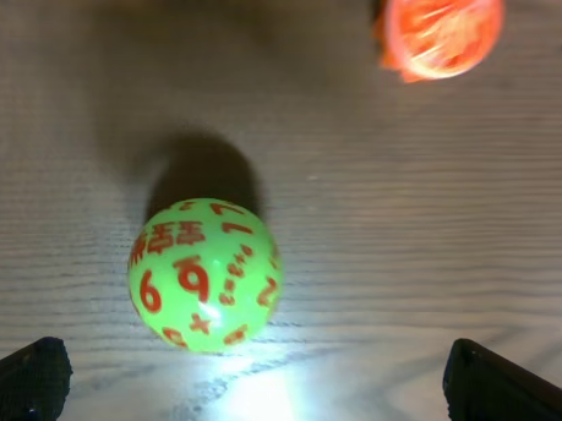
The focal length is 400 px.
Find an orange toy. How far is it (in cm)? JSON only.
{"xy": [438, 33], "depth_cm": 17.7}
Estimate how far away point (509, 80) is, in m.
0.211
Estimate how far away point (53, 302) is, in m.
0.203
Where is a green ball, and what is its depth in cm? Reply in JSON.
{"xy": [205, 263], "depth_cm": 14.5}
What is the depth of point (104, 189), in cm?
19.6
